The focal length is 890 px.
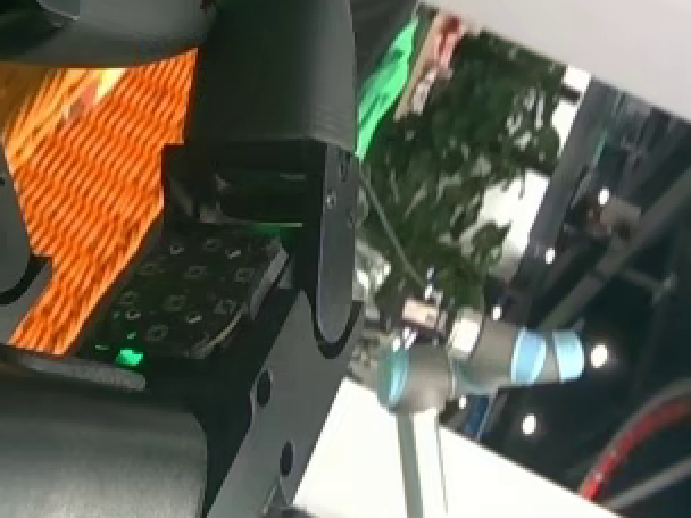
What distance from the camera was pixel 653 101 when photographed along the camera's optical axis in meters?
2.870

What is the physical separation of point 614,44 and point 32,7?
112.20 inches

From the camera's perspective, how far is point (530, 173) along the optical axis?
456.5 centimetres

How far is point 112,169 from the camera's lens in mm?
461

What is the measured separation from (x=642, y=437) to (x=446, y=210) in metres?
1.802

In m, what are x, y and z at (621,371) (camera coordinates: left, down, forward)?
(-1.491, 0.610, 5.141)

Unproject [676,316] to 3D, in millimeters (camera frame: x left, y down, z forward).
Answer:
(-1723, 298, 4970)

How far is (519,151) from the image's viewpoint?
4.523 m

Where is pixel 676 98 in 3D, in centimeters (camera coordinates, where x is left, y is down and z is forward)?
(-99.7, -49.4, 283.3)

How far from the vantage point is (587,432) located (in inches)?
196.80

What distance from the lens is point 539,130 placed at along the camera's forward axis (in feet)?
15.009

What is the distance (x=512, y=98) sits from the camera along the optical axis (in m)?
4.467

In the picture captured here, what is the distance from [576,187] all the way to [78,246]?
206.08 inches

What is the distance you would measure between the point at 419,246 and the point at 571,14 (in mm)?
1362

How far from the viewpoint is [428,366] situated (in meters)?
1.597

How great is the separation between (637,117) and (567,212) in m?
0.684

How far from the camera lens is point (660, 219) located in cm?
523.9
